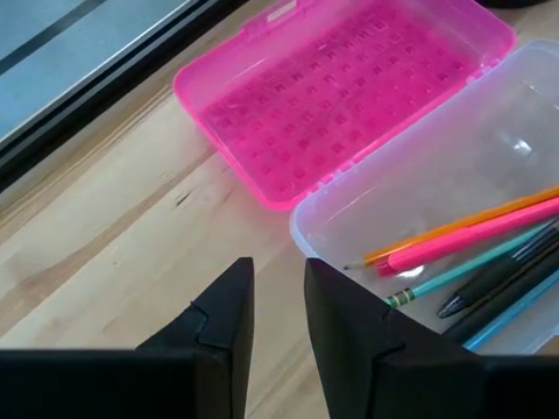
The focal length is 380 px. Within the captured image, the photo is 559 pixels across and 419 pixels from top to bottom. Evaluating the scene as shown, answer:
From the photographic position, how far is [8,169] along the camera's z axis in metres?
0.27

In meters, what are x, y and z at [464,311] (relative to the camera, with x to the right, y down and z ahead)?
(0.110, 0.061, 0.233)

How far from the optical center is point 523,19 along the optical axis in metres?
0.32

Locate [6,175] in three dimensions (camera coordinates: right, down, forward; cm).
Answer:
(-20.6, -2.6, 26.7)

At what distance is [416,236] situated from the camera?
0.801 feet

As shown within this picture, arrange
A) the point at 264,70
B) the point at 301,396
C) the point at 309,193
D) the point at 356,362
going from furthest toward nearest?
the point at 264,70
the point at 309,193
the point at 301,396
the point at 356,362

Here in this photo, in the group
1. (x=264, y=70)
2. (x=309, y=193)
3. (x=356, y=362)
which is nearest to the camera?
(x=356, y=362)

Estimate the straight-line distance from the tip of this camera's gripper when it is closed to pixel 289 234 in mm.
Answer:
143

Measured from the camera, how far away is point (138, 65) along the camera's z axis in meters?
0.29

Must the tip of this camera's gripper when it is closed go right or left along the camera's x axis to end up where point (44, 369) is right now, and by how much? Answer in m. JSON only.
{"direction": "left", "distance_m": 0.023}

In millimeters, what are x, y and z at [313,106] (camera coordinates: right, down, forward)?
(25, -78, 288)

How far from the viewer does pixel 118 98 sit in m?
0.30

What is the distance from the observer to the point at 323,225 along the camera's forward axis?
0.25 m

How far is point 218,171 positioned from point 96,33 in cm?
156.6

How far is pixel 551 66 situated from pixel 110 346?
1.168 ft

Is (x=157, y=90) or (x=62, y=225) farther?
(x=157, y=90)

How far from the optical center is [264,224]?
0.842 ft

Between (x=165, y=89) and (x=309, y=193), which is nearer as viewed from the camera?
(x=309, y=193)

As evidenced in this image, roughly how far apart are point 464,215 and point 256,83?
178 millimetres

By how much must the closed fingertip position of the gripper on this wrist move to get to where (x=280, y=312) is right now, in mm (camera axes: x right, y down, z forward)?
(-1, 44, 125)

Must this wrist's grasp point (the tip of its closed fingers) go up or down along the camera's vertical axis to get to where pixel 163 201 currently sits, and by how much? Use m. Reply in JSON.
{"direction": "up", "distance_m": 0.025}

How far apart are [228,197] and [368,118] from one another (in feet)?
0.39

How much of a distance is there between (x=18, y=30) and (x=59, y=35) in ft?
0.68

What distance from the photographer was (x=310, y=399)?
21.6 centimetres

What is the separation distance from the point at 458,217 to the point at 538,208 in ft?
0.15

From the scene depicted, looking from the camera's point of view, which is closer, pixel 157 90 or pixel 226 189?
pixel 226 189

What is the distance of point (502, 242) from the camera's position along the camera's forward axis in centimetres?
24.5
